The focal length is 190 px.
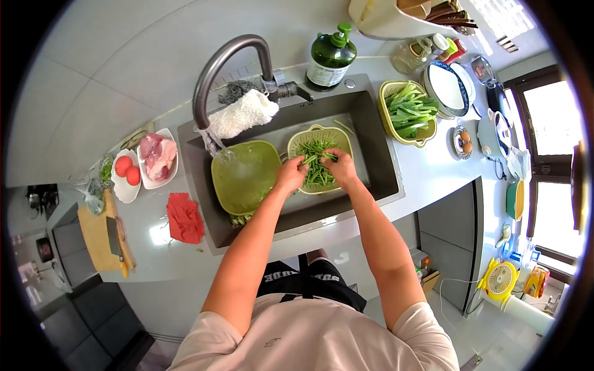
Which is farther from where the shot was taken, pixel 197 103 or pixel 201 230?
pixel 201 230

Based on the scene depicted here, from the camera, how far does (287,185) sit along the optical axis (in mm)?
471

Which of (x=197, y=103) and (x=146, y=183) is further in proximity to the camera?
(x=146, y=183)

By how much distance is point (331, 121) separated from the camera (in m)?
0.742

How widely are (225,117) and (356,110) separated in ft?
1.706

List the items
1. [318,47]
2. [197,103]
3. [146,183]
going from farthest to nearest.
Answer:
[146,183], [318,47], [197,103]

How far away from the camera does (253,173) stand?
682 millimetres

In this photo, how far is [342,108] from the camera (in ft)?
2.461

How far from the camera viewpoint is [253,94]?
1.249 ft

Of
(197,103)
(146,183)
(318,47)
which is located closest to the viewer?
(197,103)

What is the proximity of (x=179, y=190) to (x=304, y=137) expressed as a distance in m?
0.480

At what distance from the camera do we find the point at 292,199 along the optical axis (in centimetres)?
74.8

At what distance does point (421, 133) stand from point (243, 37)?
583mm

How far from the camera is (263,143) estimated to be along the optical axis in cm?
64.7

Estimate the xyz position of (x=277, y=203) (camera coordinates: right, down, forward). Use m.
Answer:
(-0.043, 0.037, 0.443)

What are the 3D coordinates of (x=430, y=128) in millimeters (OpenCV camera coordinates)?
(447, -195, 493)

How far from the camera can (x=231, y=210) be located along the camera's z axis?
640 millimetres

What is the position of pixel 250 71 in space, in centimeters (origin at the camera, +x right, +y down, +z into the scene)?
(-11.4, -29.4, 40.5)

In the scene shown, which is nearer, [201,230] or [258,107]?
[258,107]

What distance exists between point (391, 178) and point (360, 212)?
0.773ft

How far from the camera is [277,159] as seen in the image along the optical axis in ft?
2.234

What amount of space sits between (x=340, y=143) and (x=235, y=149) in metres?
0.396

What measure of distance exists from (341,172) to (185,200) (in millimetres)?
477
